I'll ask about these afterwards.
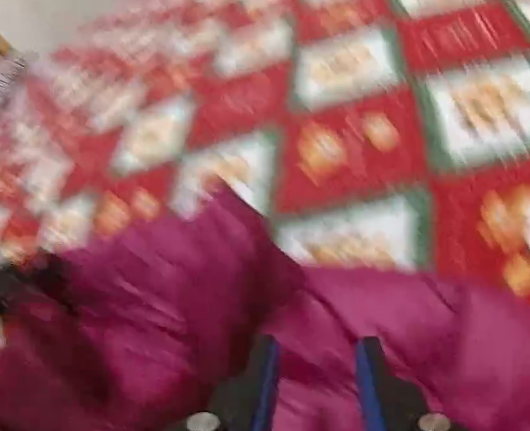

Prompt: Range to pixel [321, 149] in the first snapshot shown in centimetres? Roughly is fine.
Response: 26 cm.

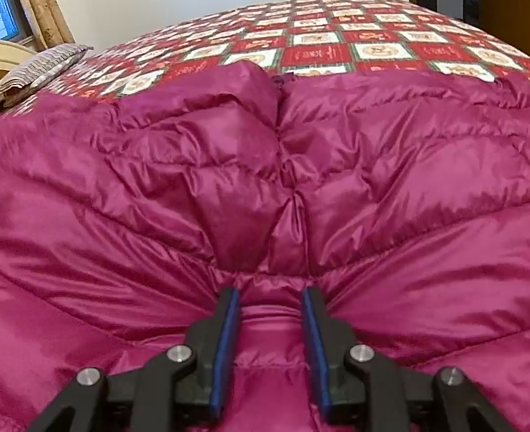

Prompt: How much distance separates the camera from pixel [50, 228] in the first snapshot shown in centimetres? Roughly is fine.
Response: 39 cm.

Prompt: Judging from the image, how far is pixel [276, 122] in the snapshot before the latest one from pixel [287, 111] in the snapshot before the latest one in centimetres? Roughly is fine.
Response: 1 cm.

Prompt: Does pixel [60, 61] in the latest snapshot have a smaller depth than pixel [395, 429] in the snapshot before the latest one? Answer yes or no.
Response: No.

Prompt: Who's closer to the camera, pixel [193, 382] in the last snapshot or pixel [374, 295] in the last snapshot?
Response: Pixel [193, 382] in the last snapshot.

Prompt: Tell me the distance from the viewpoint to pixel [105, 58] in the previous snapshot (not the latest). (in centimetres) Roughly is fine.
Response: 70 cm.

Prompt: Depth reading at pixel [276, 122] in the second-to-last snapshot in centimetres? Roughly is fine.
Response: 30 cm.

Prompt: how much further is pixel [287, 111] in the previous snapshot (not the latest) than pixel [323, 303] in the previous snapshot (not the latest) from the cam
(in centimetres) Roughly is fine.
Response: 13 cm.

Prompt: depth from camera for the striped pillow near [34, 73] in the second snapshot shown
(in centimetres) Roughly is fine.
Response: 98 cm.

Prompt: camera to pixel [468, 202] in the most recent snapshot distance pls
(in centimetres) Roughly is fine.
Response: 12 cm.

